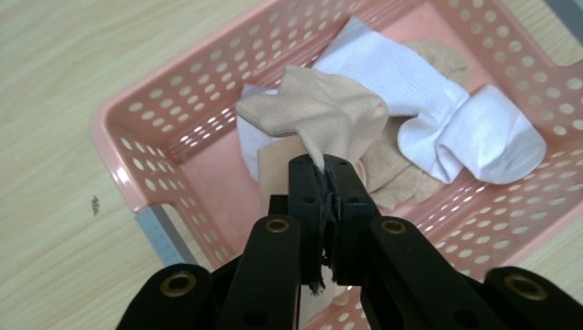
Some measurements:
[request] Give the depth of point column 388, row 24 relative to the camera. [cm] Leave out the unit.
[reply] 26.8
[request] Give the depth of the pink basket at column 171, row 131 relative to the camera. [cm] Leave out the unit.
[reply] 24.0
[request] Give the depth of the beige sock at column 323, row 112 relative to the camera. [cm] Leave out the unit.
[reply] 14.0
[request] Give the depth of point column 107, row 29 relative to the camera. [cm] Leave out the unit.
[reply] 26.7
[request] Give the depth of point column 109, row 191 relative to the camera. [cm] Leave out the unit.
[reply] 25.1
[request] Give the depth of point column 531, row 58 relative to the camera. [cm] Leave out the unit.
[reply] 22.4
